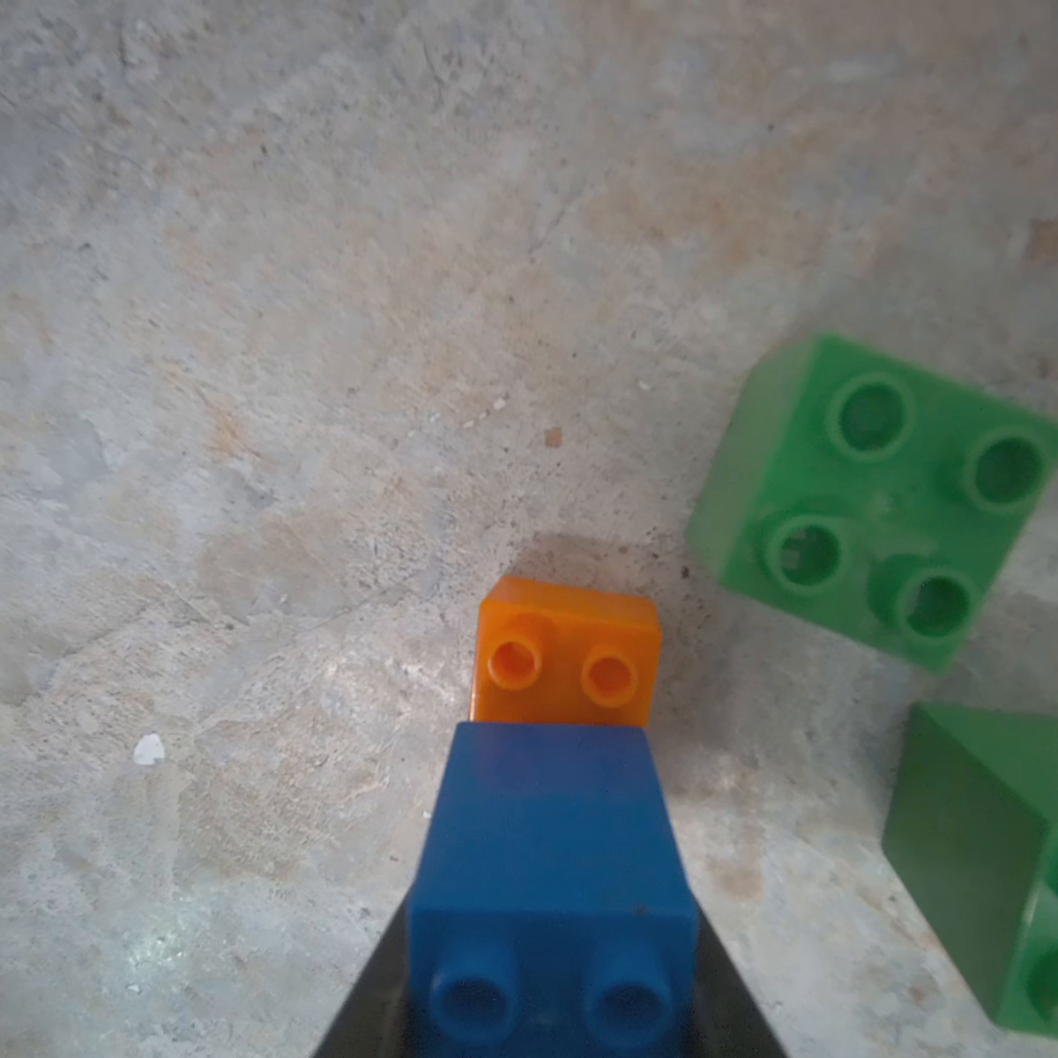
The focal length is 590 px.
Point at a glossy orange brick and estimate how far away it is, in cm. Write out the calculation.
Location: (568, 659)
Endpoints: (476, 647), (657, 662)
Size in the image = √((657 − 476)² + (662 − 647)²) = 182 px
True size ≈ 3.1 cm
Distance = focal length × true size / size in the image = 590 × 3.1 / 182 = 10.0 cm
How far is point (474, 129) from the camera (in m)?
0.106
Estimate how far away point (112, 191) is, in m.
0.116
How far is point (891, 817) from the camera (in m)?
0.120
